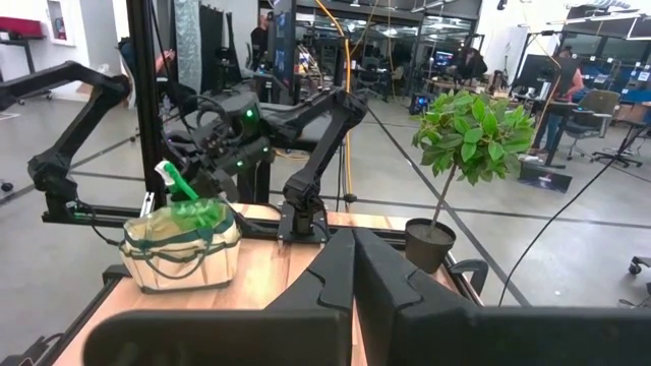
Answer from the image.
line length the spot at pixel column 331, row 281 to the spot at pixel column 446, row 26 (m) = 6.44
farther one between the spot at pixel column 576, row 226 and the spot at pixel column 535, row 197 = spot at pixel column 535, row 197
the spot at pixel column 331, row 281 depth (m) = 0.07
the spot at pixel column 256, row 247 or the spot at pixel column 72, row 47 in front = spot at pixel column 256, row 247
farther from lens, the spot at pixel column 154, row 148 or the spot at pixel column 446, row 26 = spot at pixel column 446, row 26
